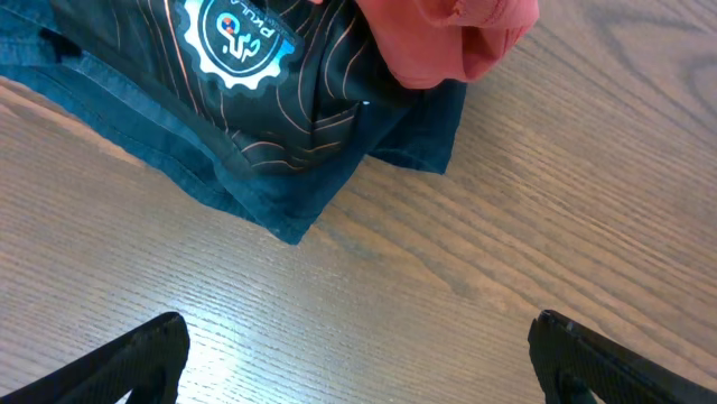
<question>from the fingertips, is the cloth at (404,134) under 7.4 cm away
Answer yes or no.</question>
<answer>No.</answer>
